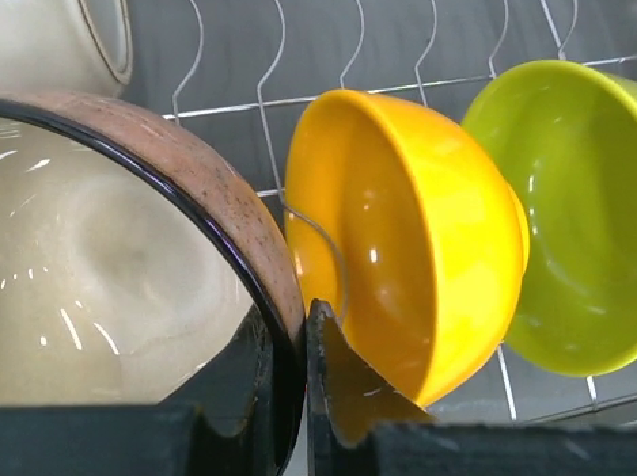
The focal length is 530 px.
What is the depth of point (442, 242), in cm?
14.3
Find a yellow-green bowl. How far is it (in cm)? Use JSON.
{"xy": [606, 160], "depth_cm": 18.8}
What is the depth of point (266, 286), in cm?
10.7
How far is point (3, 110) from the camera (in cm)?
9.7
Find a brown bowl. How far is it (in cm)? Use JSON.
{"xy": [30, 274], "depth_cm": 15.8}
